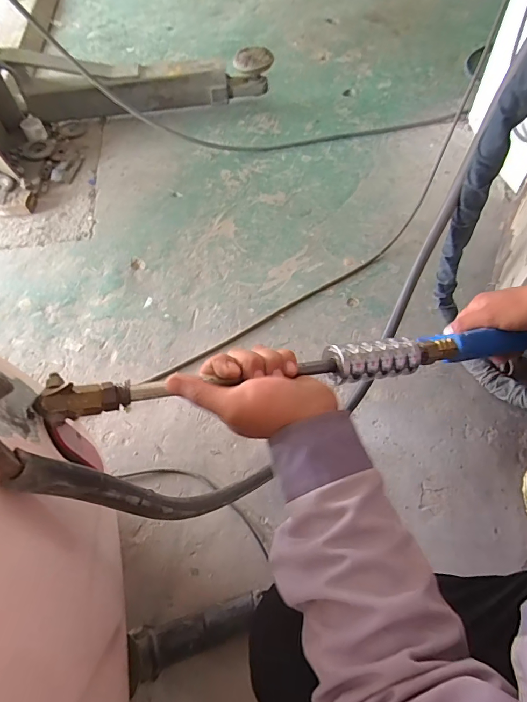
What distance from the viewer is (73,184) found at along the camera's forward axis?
1302 mm

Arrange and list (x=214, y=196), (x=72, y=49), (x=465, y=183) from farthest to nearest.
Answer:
(x=72, y=49) → (x=214, y=196) → (x=465, y=183)

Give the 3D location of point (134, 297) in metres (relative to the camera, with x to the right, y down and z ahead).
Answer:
(-0.315, -0.129, 1.024)

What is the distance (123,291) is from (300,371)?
77.1cm

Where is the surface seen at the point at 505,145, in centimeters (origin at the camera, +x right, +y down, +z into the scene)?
(32.6, -27.5, 55.8)

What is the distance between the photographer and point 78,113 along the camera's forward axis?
1.470 m

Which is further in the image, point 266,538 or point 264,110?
point 264,110

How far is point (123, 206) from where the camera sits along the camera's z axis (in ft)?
4.068

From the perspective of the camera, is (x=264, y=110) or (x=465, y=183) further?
(x=264, y=110)

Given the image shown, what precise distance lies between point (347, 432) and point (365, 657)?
153mm

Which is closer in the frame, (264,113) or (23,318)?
(23,318)

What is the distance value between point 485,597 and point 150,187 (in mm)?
1270

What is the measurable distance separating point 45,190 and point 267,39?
1.176 metres

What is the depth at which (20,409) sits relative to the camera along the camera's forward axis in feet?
0.986

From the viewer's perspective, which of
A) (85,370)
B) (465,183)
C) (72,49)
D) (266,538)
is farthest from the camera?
(72,49)

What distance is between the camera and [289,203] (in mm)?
1189

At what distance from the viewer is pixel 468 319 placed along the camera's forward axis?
511mm

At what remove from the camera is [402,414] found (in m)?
0.813

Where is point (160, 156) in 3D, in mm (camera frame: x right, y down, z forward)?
(-327, -617, 1351)

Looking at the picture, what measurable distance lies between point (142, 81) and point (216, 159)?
14.16 inches

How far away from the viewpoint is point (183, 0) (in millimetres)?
2032

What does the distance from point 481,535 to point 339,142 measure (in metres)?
1.195

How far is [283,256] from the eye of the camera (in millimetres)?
1082
